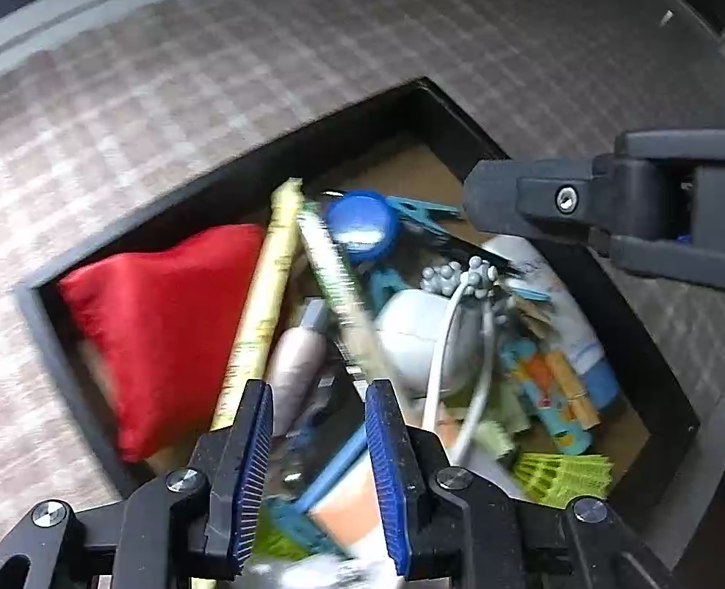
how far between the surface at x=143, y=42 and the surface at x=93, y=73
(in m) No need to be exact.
About 0.05 m.
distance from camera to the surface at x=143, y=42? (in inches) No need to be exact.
About 12 in.
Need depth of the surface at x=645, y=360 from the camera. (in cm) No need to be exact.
About 27 cm.
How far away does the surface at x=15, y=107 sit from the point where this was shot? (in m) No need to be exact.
About 0.26 m.
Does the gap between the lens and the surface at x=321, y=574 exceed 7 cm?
Yes.
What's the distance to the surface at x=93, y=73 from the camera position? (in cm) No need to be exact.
About 28 cm.
